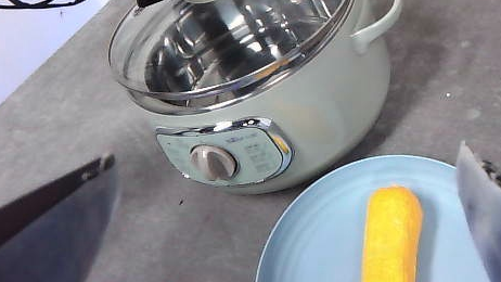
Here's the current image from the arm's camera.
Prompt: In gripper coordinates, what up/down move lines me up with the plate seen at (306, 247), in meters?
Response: Down by 0.207 meters

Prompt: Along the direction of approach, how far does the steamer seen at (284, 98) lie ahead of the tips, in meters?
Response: Roughly 0.230 meters

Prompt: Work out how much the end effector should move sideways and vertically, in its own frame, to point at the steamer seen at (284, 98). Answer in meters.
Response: Left by 0.005 meters, down by 0.082 meters

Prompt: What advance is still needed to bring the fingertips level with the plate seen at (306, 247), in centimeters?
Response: Roughly 20.8 centimeters

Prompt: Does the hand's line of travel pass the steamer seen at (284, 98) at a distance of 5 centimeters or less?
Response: No

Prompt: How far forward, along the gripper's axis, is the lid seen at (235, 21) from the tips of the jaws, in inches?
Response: Roughly 16.4 inches

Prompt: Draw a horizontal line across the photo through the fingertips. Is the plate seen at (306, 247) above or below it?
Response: Below

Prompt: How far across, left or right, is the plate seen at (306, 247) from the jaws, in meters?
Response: Right by 0.013 meters

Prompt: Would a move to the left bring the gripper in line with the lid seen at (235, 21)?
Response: Yes

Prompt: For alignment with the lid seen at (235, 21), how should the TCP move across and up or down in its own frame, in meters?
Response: Left by 0.062 meters, down by 0.071 meters

